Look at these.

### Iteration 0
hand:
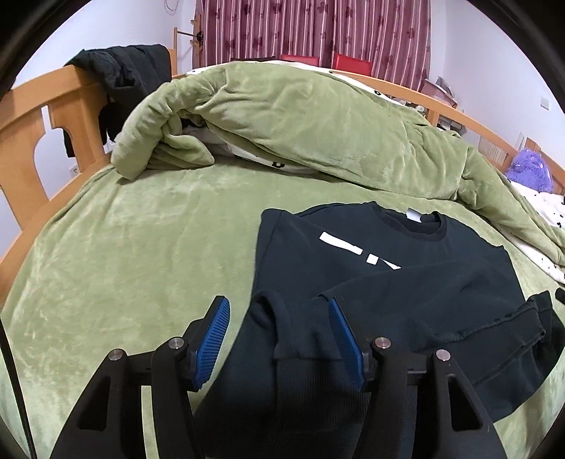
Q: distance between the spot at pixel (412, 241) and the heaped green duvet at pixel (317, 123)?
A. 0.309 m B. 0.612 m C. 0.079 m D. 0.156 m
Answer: A
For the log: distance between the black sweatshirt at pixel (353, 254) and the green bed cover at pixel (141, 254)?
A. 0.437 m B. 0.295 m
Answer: B

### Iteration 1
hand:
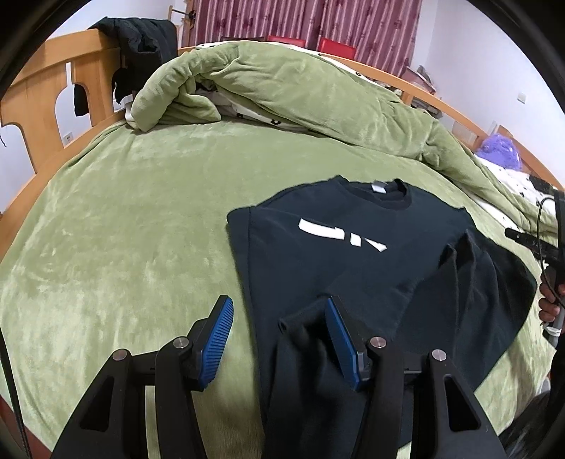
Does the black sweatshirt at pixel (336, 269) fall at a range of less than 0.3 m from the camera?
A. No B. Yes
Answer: B

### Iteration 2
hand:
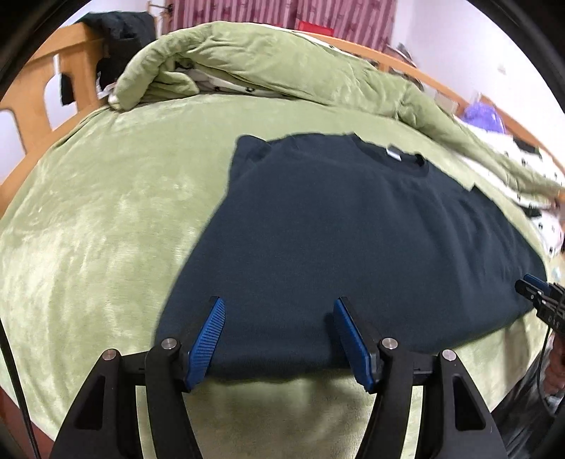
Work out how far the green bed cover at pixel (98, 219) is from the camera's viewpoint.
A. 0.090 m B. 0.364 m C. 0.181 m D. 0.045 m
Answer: C
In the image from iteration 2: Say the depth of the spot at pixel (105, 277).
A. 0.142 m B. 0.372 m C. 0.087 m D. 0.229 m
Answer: A
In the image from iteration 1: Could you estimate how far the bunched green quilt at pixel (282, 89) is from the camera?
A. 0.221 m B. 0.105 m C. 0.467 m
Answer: C
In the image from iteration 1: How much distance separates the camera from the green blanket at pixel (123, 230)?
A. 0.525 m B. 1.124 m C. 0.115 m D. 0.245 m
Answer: D
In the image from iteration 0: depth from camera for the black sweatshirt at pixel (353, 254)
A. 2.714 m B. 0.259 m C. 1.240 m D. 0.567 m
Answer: B
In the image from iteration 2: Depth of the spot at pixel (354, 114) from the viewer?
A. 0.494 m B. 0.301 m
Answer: A
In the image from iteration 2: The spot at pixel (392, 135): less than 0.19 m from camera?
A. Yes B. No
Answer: B
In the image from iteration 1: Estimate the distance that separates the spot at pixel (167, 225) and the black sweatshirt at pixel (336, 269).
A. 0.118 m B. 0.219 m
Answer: B
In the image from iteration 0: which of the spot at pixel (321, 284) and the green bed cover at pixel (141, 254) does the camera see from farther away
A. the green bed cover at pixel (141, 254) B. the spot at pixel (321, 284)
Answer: A
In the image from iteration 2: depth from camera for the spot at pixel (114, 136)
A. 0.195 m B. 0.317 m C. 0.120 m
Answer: B
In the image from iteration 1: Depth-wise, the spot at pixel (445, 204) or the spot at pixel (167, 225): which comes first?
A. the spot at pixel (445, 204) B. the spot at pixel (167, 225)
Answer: B
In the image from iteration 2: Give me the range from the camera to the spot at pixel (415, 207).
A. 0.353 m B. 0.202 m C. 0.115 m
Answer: B
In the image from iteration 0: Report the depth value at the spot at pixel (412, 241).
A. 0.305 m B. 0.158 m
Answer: A
